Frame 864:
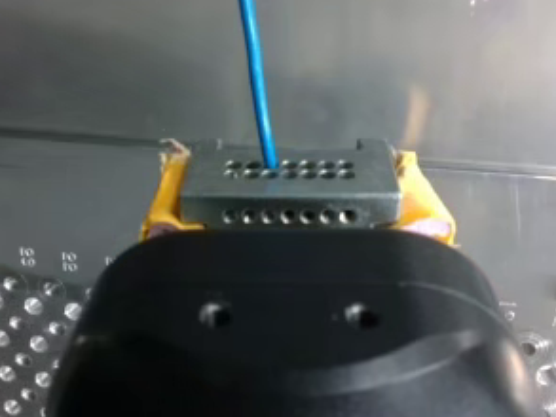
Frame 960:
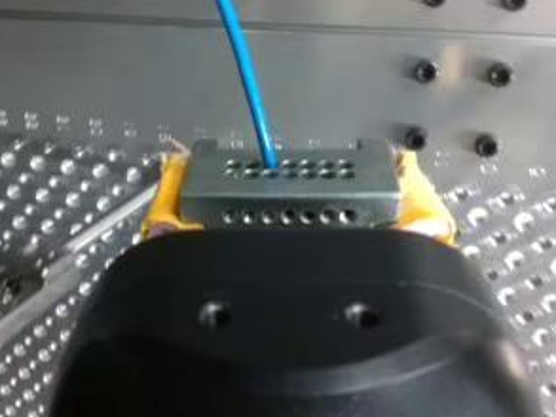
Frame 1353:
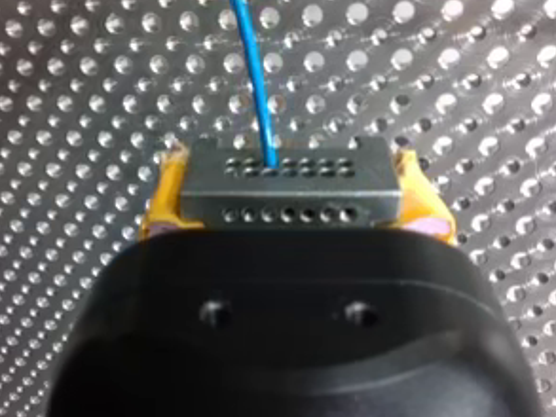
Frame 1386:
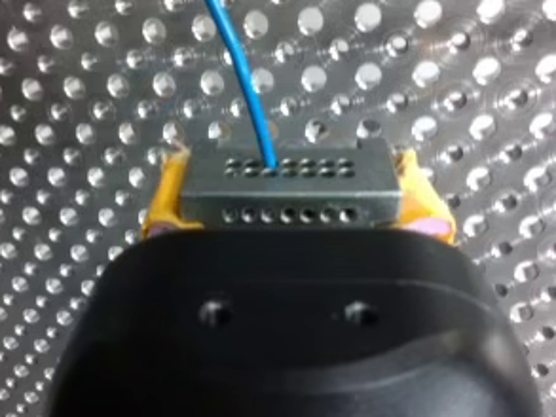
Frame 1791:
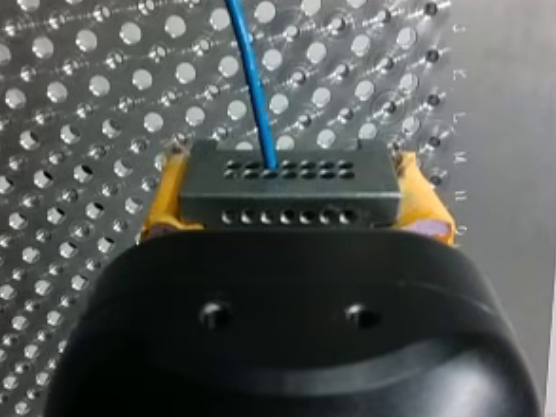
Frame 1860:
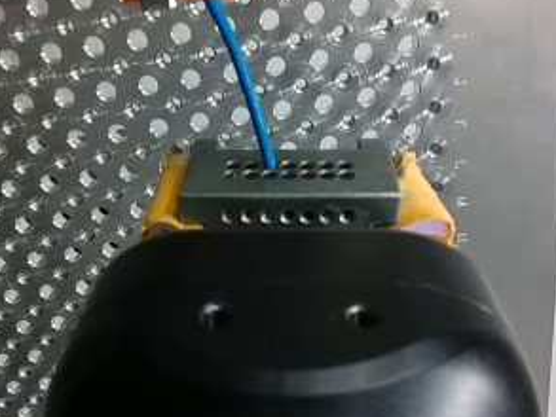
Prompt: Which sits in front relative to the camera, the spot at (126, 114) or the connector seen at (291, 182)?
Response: the connector seen at (291, 182)

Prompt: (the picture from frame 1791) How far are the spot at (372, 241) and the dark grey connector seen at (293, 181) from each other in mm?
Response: 38 millimeters

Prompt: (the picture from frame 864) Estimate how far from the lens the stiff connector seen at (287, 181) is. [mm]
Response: 114 millimeters

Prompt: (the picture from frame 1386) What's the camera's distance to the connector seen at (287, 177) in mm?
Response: 117 millimeters

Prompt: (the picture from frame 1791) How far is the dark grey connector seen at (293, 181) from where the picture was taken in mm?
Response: 114 millimeters

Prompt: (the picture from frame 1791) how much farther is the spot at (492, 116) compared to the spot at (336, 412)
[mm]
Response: 215 millimeters

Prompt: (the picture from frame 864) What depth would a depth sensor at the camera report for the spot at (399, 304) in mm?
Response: 68 millimeters

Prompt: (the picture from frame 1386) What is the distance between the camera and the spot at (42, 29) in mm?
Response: 227 millimeters

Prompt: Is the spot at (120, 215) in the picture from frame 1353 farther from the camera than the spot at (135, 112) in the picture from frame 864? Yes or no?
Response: yes

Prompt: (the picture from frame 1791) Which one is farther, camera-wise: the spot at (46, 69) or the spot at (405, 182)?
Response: the spot at (46, 69)

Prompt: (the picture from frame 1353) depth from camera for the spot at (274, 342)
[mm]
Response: 66 millimeters

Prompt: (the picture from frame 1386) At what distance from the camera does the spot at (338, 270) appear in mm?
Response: 78 millimeters

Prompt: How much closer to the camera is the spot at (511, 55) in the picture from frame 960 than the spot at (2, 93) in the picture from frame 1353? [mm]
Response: 85 millimeters

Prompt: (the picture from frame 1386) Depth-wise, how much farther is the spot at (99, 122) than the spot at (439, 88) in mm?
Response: 36 millimeters

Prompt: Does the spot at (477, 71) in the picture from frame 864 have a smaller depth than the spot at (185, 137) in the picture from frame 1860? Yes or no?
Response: yes

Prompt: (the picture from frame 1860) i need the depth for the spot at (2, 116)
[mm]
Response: 272 millimeters

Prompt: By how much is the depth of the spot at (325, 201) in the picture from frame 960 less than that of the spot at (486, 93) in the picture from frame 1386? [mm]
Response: 91 millimeters

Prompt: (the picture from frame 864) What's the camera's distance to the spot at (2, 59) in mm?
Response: 220 millimeters

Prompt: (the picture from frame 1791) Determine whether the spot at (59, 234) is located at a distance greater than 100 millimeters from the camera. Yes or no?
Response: yes

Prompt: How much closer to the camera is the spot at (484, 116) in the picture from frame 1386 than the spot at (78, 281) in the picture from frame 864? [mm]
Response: 43 millimeters

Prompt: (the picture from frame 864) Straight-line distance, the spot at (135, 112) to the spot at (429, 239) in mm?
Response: 160 millimeters

